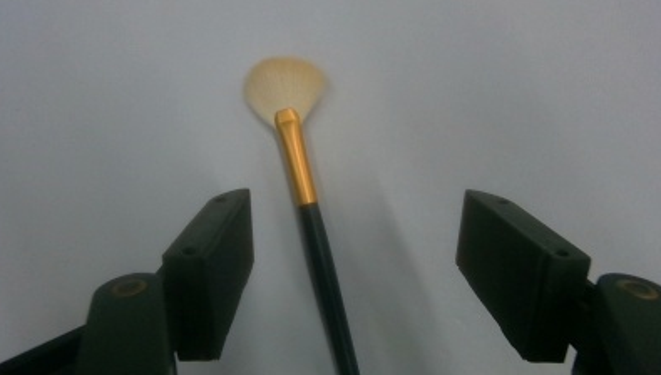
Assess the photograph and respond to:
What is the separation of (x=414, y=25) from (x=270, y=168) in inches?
3.29

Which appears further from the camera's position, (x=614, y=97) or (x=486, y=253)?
(x=614, y=97)

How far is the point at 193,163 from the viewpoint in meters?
0.132

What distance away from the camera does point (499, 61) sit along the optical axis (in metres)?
0.153

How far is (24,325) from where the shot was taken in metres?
0.119

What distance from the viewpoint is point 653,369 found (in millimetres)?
50

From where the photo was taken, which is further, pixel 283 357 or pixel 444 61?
pixel 444 61

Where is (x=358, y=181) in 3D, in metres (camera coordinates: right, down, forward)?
(0.011, -0.002, 0.138)

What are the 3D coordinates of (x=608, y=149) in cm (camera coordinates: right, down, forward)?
(11.5, -1.6, 15.2)

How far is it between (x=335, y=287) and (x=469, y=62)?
105 millimetres

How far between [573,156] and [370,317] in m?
0.105

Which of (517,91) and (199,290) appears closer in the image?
(199,290)

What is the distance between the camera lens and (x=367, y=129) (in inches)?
5.58

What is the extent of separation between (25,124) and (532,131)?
19.4cm

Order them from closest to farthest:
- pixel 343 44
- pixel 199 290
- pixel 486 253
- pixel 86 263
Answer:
pixel 199 290
pixel 486 253
pixel 86 263
pixel 343 44

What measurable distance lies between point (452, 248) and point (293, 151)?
0.230 ft

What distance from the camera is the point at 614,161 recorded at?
0.152m

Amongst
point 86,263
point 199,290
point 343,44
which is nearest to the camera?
point 199,290

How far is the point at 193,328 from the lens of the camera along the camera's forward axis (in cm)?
6.3

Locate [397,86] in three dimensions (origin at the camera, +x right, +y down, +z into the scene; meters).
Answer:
(0.027, -0.040, 0.146)

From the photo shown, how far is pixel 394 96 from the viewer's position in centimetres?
14.5

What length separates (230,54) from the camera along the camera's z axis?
14.0 cm

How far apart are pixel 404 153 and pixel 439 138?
1.6 centimetres
